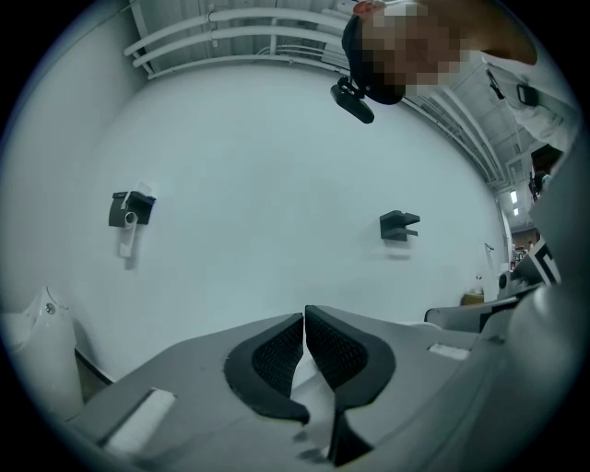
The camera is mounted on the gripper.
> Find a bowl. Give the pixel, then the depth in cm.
Not in view.
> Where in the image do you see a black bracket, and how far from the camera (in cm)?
(398,224), 53.6 centimeters
